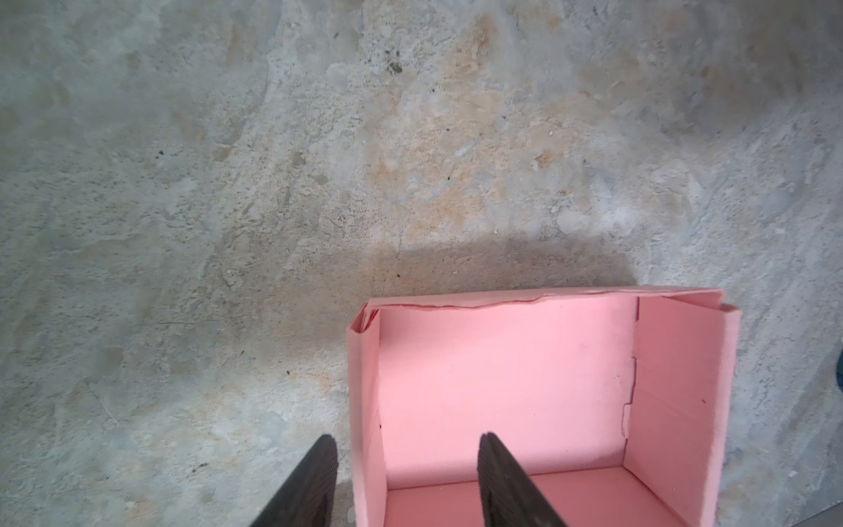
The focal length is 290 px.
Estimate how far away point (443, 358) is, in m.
0.156
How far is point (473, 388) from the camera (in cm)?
15.9
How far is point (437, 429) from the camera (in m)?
0.161
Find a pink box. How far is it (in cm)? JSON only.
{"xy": [592, 374], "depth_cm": 16.3}
